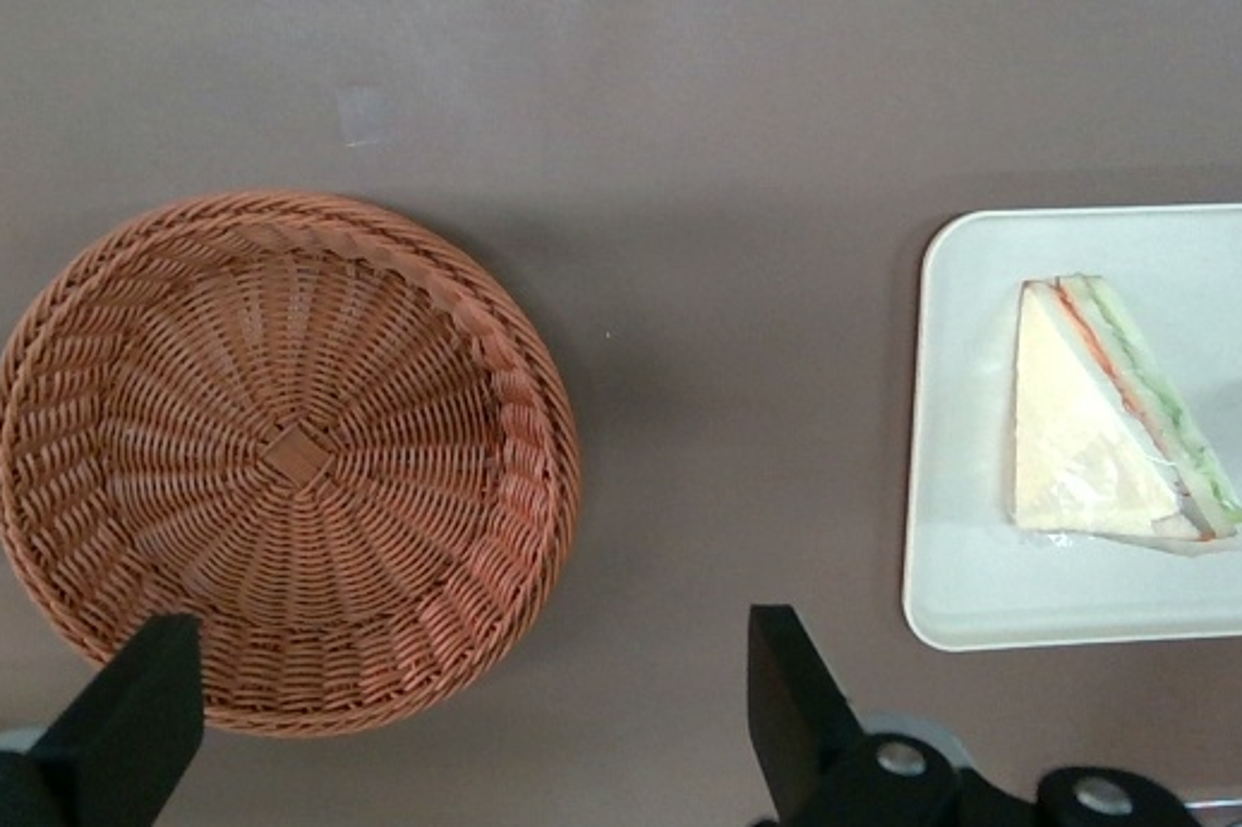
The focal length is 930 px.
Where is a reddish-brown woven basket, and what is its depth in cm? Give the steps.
Pixel: (281, 423)
Edges: (22, 322), (545, 594)
Apparent size = sqrt((545 - 22)^2 + (594 - 322)^2) = 590 px
True size ≈ 29.3 cm
Distance from the camera = focal length * true size / apparent size = 930 * 29.3 / 590 = 46.2 cm
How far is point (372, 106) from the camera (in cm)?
49.0
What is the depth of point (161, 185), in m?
0.494
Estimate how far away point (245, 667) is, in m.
0.512
